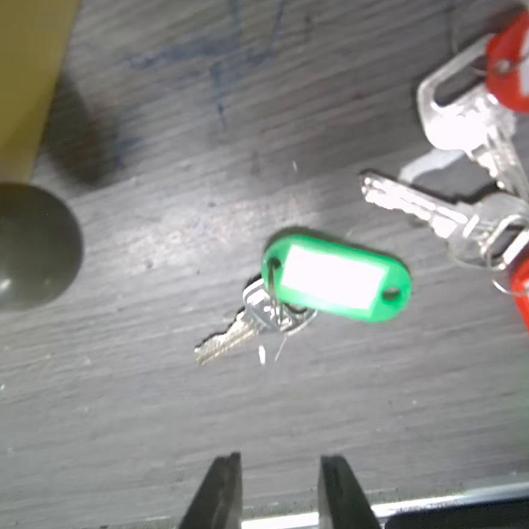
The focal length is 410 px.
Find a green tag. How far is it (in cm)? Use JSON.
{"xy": [338, 279], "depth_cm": 12.8}
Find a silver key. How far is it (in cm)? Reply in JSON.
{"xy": [266, 317], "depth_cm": 14.1}
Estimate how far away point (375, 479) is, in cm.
18.9
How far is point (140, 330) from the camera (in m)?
0.147
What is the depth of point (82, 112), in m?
0.107
